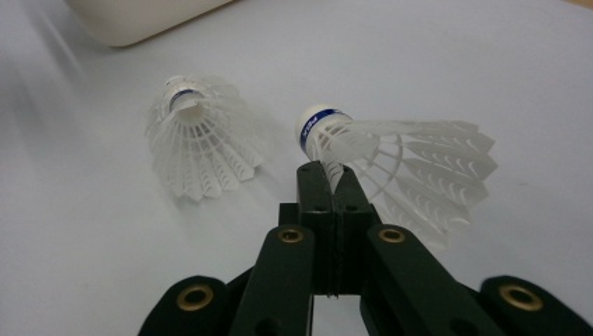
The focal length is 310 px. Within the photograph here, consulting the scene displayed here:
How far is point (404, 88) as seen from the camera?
236 millimetres

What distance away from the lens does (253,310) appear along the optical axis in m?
0.050

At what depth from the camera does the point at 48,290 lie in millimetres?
162

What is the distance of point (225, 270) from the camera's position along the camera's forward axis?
162mm

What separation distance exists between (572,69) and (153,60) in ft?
1.159

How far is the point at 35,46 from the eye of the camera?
1.039 ft

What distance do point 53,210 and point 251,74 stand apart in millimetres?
173

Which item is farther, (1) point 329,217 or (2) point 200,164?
(2) point 200,164

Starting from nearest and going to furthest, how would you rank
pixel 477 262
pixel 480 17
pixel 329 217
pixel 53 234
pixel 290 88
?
pixel 329 217, pixel 477 262, pixel 53 234, pixel 290 88, pixel 480 17

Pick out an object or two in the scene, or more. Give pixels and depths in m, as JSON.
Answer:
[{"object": "feather skirt", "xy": [392, 168], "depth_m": 0.121}]

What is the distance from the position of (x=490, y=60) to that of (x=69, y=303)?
13.08 inches

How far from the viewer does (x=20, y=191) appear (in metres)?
0.204

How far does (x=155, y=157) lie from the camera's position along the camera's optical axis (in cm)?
20.4

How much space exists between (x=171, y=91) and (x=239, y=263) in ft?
0.402

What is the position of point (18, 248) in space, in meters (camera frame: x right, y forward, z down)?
(-0.164, 0.179, 0.048)

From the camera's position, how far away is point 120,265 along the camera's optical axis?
168 mm

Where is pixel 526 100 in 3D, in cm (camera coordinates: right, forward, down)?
(16.7, 21.9, -4.9)

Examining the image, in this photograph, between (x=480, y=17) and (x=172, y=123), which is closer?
(x=172, y=123)
